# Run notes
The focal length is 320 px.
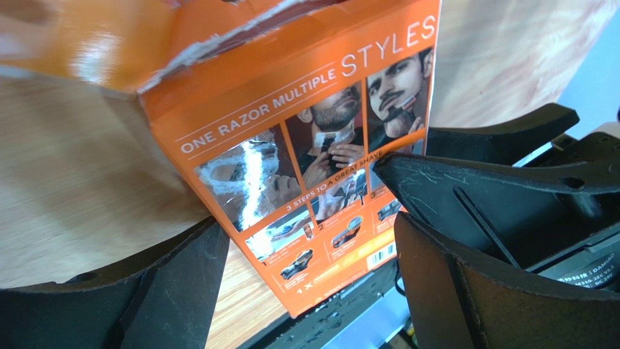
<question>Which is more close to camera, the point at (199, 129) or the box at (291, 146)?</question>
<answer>Of the box at (291, 146) and the point at (199, 129), the one nearer the lens is the point at (199, 129).</answer>
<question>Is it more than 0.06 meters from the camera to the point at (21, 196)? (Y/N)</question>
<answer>Y.</answer>
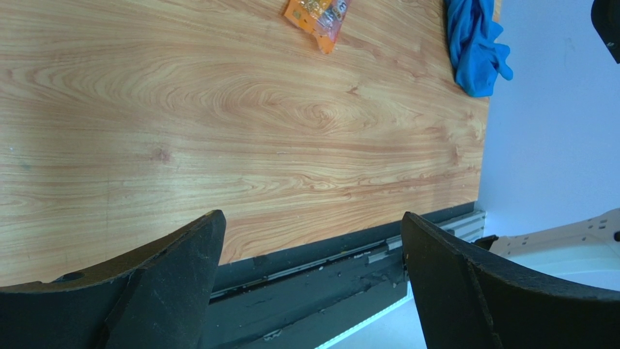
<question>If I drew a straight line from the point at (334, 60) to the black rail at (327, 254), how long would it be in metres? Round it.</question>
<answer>The direct distance between the point at (334, 60) and the black rail at (327, 254) works out to 0.27 meters.</answer>
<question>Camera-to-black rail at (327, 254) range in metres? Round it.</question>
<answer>The distance from the camera to the black rail at (327, 254) is 0.45 meters.</answer>
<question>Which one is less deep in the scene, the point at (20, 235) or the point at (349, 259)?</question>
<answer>Comparing how far the point at (20, 235) and the point at (349, 259) are from the camera, the nearer is the point at (20, 235).</answer>
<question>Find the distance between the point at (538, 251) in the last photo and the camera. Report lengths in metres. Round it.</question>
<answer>From the lens, the point at (538, 251) in the last photo is about 0.43 meters away.</answer>
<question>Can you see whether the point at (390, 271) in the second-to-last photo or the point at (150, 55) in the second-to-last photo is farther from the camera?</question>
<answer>Between the point at (150, 55) in the second-to-last photo and the point at (390, 271) in the second-to-last photo, the one that lies farther from the camera is the point at (390, 271) in the second-to-last photo.</answer>
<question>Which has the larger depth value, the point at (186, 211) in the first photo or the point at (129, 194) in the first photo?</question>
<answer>When the point at (186, 211) in the first photo and the point at (129, 194) in the first photo are compared by camera distance, the farther is the point at (186, 211) in the first photo.</answer>
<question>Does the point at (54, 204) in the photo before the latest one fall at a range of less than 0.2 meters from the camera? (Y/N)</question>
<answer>Y.</answer>
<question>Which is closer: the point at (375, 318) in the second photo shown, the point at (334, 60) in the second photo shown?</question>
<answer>The nearer to the camera, of the point at (375, 318) in the second photo shown and the point at (334, 60) in the second photo shown, is the point at (334, 60) in the second photo shown.</answer>
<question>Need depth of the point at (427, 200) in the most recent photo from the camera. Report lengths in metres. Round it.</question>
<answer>The point at (427, 200) in the most recent photo lies at roughly 0.62 meters from the camera.</answer>
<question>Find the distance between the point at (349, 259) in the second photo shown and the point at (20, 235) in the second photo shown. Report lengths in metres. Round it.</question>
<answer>The distance separating the point at (349, 259) in the second photo shown and the point at (20, 235) in the second photo shown is roughly 0.37 meters.</answer>
